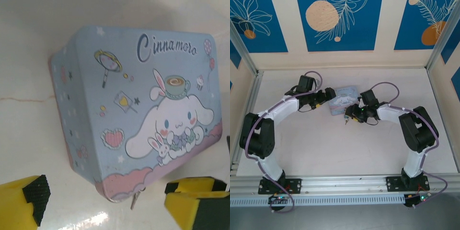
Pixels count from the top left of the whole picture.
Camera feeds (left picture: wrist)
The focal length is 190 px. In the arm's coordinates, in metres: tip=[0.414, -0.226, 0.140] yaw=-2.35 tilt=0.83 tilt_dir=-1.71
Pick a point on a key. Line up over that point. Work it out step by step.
Key: at (135, 200)
Where the gripper would land: (94, 165)
Offset right in the image ≈ 0.094 m
Offset up in the image ≈ -0.075 m
Image right, in the arm's axes = (cos(yaw), sin(yaw)) = (cos(-2.35), sin(-2.35)) = (-0.703, -0.711)
Image up, in the arm's axes = (-sin(yaw), cos(yaw)) = (0.711, -0.703)
Move = offset right × image right + offset up × image up = 0.094 × (-0.703, -0.711) + (-0.075) × (0.711, -0.703) = (-0.119, -0.014) m
New position = tip + move = (0.414, -0.226) + (-0.119, -0.014) = (0.295, -0.240) m
Distance to move = √((-0.119)² + (-0.014)²) = 0.120 m
Lined up before the move (within 0.02 m)? 0.120 ≥ 0.02, so no
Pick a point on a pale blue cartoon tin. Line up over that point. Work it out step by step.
Pale blue cartoon tin: at (137, 95)
Where the gripper would land: (94, 165)
Offset right in the image ≈ 0.034 m
Offset up in the image ≈ 0.050 m
Image right, in the arm's axes = (cos(yaw), sin(yaw)) = (cos(-2.35), sin(-2.35)) = (-0.703, -0.711)
Image up, in the arm's axes = (-sin(yaw), cos(yaw)) = (0.711, -0.703)
Move = offset right × image right + offset up × image up = 0.034 × (-0.703, -0.711) + 0.050 × (0.711, -0.703) = (0.012, -0.059) m
New position = tip + move = (0.414, -0.226) + (0.012, -0.059) = (0.426, -0.285) m
Distance to move = √(0.012² + (-0.059)²) = 0.060 m
Lined up before the move (within 0.02 m)? 0.060 ≥ 0.02, so no
